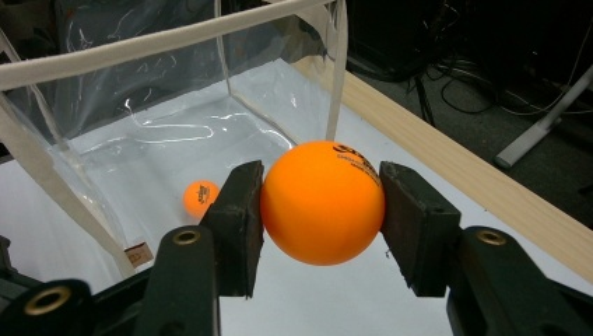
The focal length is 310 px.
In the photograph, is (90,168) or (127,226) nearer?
(127,226)

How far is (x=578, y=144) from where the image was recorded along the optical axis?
1359 millimetres

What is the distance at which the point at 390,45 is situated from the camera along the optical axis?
152.9 centimetres

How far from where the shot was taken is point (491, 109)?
1491 mm

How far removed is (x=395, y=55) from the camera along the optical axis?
155.2cm

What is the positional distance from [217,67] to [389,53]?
4.394 ft

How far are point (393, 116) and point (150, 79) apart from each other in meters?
0.358

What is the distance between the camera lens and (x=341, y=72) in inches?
11.13

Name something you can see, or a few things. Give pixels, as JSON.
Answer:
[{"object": "clear bag", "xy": [141, 105]}]

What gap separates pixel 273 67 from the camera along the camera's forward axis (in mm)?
522

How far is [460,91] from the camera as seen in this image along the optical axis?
5.165 feet

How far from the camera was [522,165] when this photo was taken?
1.267 metres

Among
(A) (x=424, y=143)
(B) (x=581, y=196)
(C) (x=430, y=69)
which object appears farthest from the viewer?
(C) (x=430, y=69)

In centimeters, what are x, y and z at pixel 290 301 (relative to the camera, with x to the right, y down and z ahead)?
(-0.5, 12.5, 28.2)

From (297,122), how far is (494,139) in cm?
128.8

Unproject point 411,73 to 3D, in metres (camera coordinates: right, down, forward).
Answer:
(0.615, -0.498, 1.608)

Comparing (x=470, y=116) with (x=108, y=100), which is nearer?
(x=108, y=100)

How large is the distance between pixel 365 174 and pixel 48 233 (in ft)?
1.197
